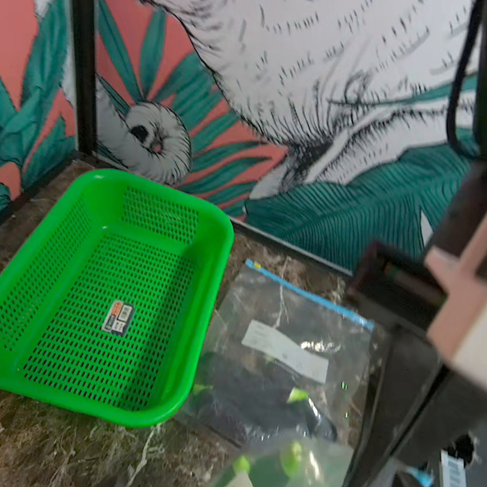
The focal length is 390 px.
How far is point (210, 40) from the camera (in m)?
0.656
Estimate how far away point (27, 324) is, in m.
0.538
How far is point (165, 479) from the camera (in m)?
0.489
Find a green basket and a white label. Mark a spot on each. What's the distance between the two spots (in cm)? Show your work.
Green basket: at (129, 243), depth ≈ 69.6 cm
White label: at (263, 338), depth ≈ 61.2 cm
Gap in the image plane ≈ 28.0 cm
Depth gap = 69.6 − 61.2 = 8.4 cm
Straight-line distance = √(gap in the image plane² + depth gap²) = √(28.0² + 8.4²) = 29.2 cm
